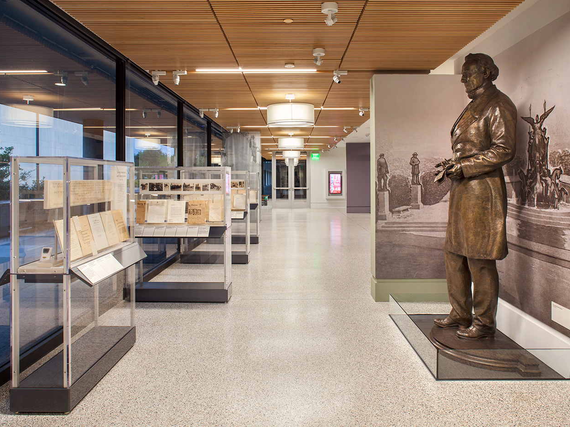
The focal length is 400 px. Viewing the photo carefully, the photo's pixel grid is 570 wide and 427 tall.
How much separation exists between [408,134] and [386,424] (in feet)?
11.7

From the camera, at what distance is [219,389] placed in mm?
2886

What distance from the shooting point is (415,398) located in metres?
2.73

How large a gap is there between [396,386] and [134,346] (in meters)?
2.35

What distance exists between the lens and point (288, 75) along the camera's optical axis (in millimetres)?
5884

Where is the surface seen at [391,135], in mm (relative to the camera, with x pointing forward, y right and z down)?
(4994, 1357, -997)

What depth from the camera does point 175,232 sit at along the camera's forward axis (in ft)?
16.5

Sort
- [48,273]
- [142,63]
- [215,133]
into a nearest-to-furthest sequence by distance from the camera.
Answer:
[48,273] → [142,63] → [215,133]

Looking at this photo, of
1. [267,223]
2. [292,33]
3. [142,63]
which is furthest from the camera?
[267,223]

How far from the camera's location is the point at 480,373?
3.00 metres

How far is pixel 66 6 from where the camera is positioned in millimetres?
3513

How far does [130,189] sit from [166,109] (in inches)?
166

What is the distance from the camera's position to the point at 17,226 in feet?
8.54

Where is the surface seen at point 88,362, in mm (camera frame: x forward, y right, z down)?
(2987, -1459, 1106)

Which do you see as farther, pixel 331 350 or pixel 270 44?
pixel 270 44

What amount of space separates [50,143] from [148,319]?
6.81ft

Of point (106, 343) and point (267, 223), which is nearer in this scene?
point (106, 343)

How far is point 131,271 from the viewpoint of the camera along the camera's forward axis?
11.7 feet

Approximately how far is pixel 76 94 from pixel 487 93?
401 cm

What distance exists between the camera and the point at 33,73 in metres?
3.53

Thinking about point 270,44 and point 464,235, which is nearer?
point 464,235

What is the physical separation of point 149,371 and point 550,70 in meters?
4.10

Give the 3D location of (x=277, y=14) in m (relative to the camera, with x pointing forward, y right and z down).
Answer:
(3.67, -0.07, -1.84)
